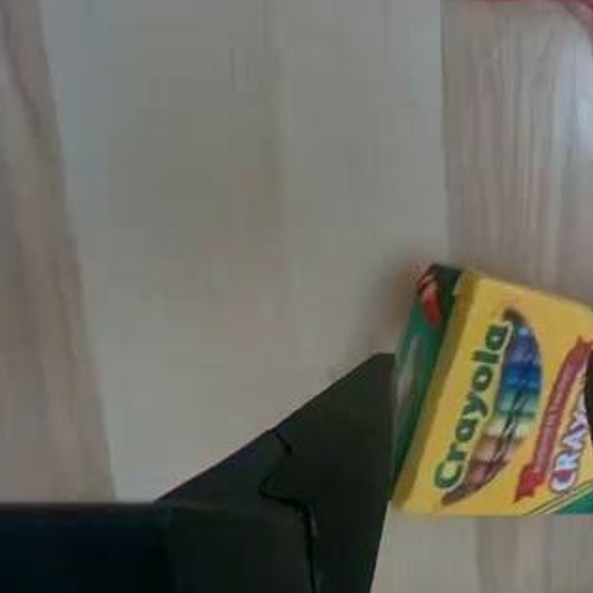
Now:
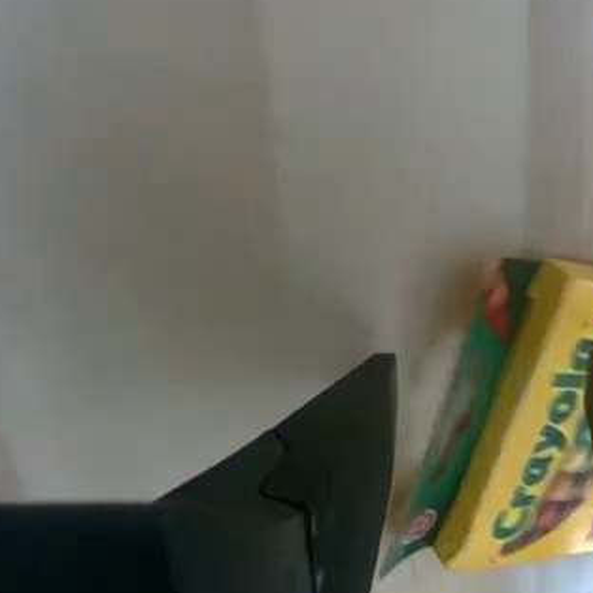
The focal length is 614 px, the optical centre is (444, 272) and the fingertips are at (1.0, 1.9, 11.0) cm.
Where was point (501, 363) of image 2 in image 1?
[438, 347]
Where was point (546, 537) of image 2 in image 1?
[480, 492]
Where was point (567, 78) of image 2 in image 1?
[472, 146]
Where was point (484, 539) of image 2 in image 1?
[428, 487]
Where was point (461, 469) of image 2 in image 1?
[410, 429]
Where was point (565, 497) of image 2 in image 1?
[491, 458]
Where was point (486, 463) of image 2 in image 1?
[427, 423]
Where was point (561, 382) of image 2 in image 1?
[478, 358]
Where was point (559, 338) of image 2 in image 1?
[473, 324]
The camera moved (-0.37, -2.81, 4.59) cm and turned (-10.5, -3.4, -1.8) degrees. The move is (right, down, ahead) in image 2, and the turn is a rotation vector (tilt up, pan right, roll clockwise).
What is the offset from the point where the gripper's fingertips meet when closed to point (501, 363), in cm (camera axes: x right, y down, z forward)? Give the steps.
Match in image 1: (438, 347)
Lens distortion: small
Corrected for the turn = (438, 347) rotated by (10.5, 3.4, 1.8) degrees = (474, 234)
Disparity in y = 234 − 363 = -129 px
Pixels from centre = 234 − 272 = -38 px
Depth = (focal length × move down − pixels from centre × move ahead) / disparity = (614 × (-2.81) − (-38) × 4.59) / (-129) = (-1725.34 − (-174.42)) / (-129) = -1550.92 / (-129) = 12.0 cm
Right of the camera = (x − centre x) × depth / focal length = (501 − 444) × 12.0 / 614 = 1.1 cm
Down from the camera = (y − centre y) × depth / focal length = (363 − 272) × 12.0 / 614 = 1.8 cm
Offset = (right, down, depth) − fingertips = (1.1, 1.8, 12.0) − (1.0, 1.9, 11.0) = (0.1, -0.1, 1.0) cm
Between the fingers? maybe
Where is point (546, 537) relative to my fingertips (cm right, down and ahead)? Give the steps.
Match in image 1: (480, 492)
Lens distortion: small
Corrected for the turn = (480, 492) rotated by (10.5, 3.4, 1.8) degrees = (509, 374)
Disparity in y = 374 − 537 = -163 px
Pixels from centre = 374 − 272 = 102 px
Depth = (focal length × move down − pixels from centre × move ahead) / disparity = (614 × (-2.81) − 102 × 4.59) / (-163) = (-1725.34 − 468.18) / (-163) = -2193.52 / (-163) = 13.5 cm
Right of the camera = (x − centre x) × depth / focal length = (546 − 444) × 13.5 / 614 = 2.2 cm
Down from the camera = (y − centre y) × depth / focal length = (537 − 272) × 13.5 / 614 = 5.8 cm
Offset = (right, down, depth) − fingertips = (2.2, 5.8, 13.5) − (1.0, 1.9, 11.0) = (1.2, 3.9, 2.5) cm
Between the fingers? no
